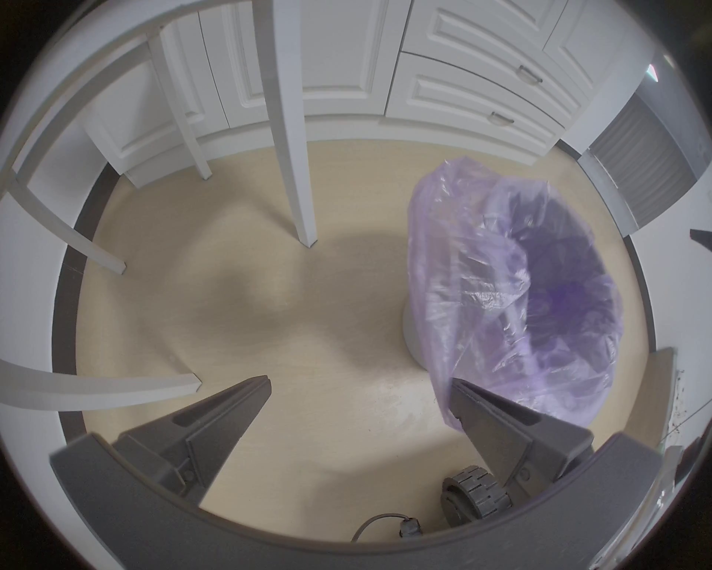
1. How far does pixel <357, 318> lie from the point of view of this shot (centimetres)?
32.0 centimetres
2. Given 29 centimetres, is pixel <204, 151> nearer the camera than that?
nope
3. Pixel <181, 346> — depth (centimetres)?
26.6 centimetres
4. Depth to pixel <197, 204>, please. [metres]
0.362 metres
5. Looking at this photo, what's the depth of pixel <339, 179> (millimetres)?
421 millimetres
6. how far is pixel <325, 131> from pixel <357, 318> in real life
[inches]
19.8 inches
